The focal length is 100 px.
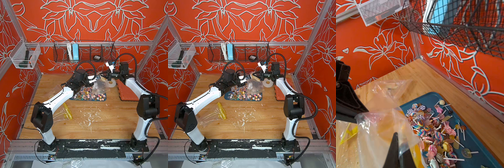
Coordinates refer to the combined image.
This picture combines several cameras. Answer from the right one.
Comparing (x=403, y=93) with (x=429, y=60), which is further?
(x=429, y=60)

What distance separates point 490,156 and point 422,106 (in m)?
0.240

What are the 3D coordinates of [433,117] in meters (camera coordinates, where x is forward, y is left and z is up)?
(0.396, -0.048, -0.116)

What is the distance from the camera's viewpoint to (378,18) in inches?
18.97

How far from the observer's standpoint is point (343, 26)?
0.511m

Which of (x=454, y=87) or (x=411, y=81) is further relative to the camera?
(x=411, y=81)

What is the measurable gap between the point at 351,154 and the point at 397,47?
2.162ft

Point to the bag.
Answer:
(383, 129)

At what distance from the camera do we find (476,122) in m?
0.386

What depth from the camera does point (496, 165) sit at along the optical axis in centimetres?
29.7

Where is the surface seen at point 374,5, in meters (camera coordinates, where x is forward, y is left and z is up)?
(0.450, 0.228, 0.370)

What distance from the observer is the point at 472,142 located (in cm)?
34.1

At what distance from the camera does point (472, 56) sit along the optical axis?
445 mm

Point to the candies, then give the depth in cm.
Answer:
(433, 132), 33.8 cm

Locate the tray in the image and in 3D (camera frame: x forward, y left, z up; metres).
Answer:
[483, 147], at (0.326, -0.170, -0.165)

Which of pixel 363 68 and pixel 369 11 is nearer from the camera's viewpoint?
pixel 369 11

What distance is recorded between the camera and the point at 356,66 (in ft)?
2.141

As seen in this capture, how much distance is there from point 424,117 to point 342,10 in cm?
68.6

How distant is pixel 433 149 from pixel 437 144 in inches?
1.00

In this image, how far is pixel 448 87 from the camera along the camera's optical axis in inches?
20.77
